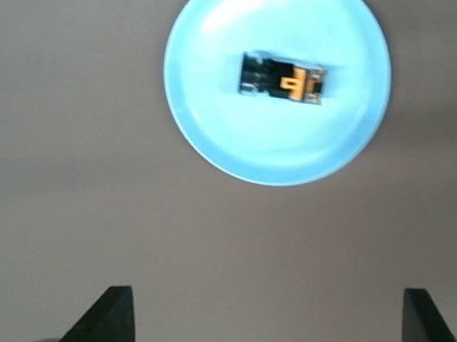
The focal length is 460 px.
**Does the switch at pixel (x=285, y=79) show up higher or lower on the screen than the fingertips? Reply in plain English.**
The switch at pixel (x=285, y=79) is higher in the image.

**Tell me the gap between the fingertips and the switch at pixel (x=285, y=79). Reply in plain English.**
roughly 0.221 m

